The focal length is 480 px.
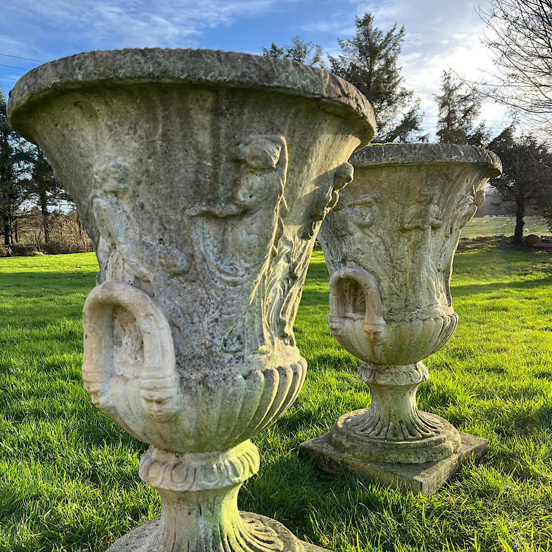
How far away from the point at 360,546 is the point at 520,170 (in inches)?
667

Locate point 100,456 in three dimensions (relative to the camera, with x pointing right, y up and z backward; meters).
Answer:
(-1.04, -1.07, -2.81)

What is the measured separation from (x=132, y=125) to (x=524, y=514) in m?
2.47

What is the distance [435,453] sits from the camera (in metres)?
2.73

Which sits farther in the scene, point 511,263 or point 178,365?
point 511,263

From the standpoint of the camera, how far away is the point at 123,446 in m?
2.99

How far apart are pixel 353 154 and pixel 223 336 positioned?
1.34 metres

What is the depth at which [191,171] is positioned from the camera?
1.40 meters

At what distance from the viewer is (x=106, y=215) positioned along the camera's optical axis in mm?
1441

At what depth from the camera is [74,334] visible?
5.95 metres

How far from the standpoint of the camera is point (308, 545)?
1.98 m

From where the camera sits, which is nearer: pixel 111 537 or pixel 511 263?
pixel 111 537

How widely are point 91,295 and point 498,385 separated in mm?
3760

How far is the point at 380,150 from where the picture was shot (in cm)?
239

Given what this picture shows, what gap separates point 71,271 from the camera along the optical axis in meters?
13.6

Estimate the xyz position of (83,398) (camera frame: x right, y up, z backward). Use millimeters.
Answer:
(-1526, -972, -3775)

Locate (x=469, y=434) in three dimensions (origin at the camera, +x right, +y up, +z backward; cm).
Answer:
(127, -104, -312)

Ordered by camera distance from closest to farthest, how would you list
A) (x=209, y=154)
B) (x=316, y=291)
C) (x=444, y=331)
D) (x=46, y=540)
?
(x=209, y=154) → (x=46, y=540) → (x=444, y=331) → (x=316, y=291)

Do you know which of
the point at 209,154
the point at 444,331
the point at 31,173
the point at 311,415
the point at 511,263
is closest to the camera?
the point at 209,154

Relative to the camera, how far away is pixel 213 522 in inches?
66.9

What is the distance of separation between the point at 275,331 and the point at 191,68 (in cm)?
87

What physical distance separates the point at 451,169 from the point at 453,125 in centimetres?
1960

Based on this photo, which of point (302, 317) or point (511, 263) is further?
point (511, 263)
